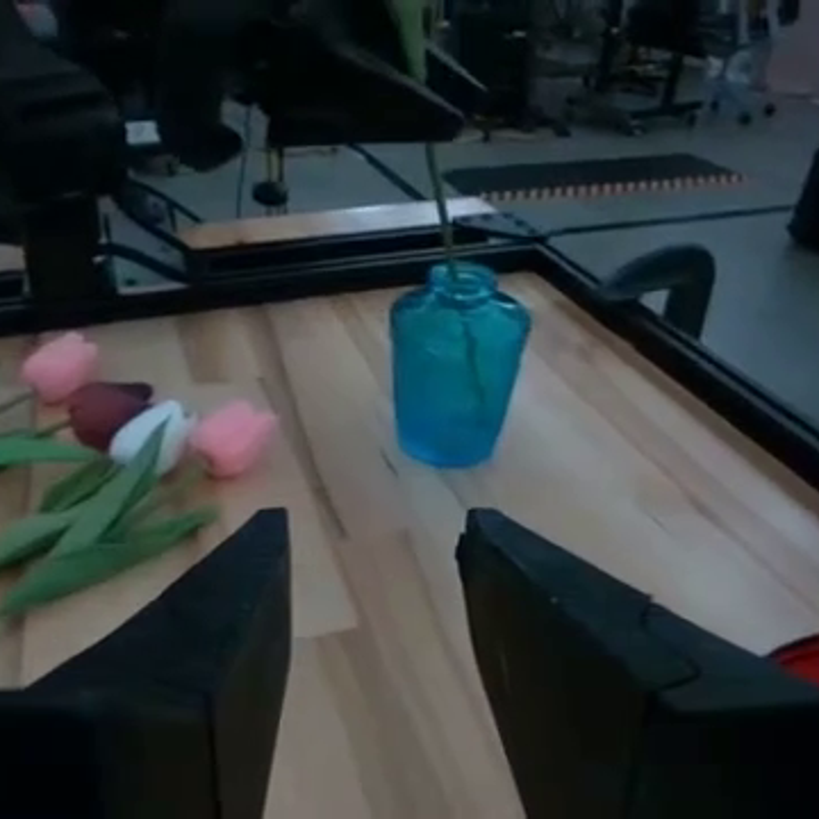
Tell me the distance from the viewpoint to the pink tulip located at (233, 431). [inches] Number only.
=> 14.8
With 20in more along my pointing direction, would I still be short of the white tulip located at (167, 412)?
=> no
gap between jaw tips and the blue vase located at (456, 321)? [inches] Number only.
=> 10.4
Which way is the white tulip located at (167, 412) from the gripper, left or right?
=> left
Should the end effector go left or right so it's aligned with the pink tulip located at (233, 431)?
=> left
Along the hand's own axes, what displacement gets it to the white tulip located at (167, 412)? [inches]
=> 3.4 left, 3.0 down, 10.1 forward
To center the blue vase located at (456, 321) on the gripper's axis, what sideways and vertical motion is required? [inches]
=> 2.3 right, 1.1 down
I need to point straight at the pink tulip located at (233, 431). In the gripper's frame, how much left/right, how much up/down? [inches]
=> 2.1 left, 3.3 down
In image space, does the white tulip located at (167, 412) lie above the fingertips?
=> yes
